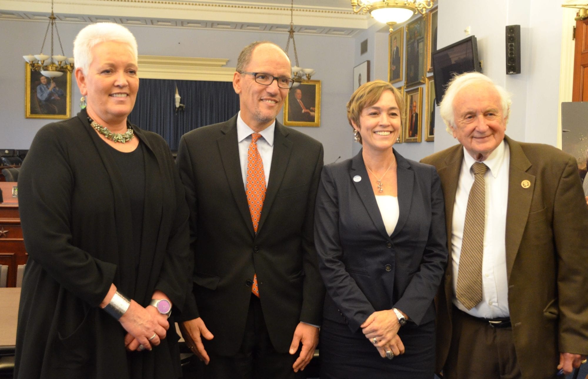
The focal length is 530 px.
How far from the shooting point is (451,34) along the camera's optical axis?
677 centimetres

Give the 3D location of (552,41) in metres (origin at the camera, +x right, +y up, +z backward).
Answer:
(2.46, 1.41, -5.05)

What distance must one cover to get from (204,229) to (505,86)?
4.43 meters

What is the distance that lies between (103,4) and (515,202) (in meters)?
10.1

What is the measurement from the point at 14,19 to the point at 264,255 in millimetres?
11440

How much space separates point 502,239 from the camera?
2.11 m

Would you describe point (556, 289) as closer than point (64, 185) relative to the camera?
No

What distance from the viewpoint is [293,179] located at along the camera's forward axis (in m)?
2.21

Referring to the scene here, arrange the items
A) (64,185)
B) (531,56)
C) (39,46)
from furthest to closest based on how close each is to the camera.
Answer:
(39,46), (531,56), (64,185)

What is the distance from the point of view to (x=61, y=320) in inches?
66.4

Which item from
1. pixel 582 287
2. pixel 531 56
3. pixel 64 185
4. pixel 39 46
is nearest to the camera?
pixel 64 185

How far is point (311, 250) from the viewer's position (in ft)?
7.36

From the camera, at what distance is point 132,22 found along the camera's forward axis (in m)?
11.2

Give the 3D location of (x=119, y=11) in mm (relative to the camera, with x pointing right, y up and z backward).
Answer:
(-3422, 3491, -10422)

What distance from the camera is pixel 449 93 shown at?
2.33 meters

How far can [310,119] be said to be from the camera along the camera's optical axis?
12.1m

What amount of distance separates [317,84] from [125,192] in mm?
10653

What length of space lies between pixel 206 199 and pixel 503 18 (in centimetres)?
466

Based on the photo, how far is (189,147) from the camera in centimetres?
222

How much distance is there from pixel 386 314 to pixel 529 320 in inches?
22.3

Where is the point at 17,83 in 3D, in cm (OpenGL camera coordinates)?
(-592, 227, -1134)

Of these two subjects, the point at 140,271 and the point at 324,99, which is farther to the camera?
the point at 324,99

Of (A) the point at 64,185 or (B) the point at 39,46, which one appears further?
(B) the point at 39,46
